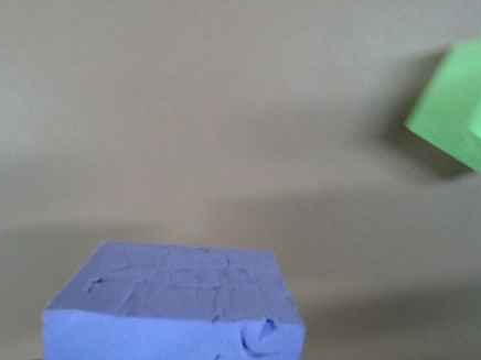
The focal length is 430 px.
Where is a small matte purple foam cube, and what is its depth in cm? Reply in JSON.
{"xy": [155, 322], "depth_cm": 10.0}
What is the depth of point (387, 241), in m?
0.287
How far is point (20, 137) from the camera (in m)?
0.262
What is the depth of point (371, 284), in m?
0.292
